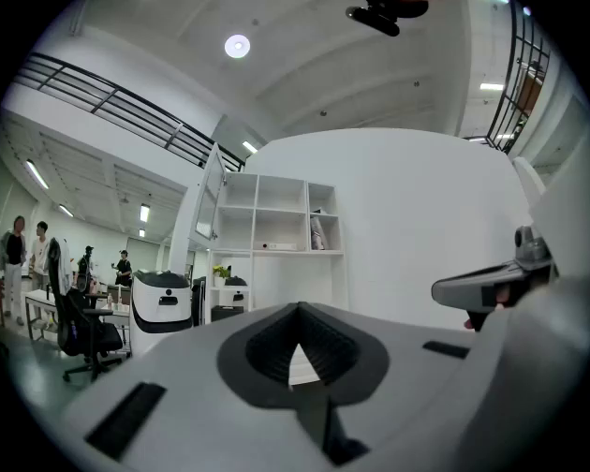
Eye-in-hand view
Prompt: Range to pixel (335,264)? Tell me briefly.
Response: Roughly 119.5 cm.

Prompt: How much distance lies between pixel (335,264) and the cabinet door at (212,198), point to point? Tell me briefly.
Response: roughly 108.5 cm

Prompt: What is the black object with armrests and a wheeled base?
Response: An office chair

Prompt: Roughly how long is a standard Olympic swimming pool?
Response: 50 metres

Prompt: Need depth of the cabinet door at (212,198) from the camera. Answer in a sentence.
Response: That's 83.2 cm.

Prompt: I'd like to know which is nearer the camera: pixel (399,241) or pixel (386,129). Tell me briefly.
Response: Should be pixel (399,241).

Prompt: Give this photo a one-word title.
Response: Workshop

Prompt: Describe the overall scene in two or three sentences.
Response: A fisheye view looks past a grey and black gripper into a bright indoor space with white walls and a high ceiling. A white shelving unit stands against the wall ahead, with an office chair and several people off to the left. Black railings line an upper level above.

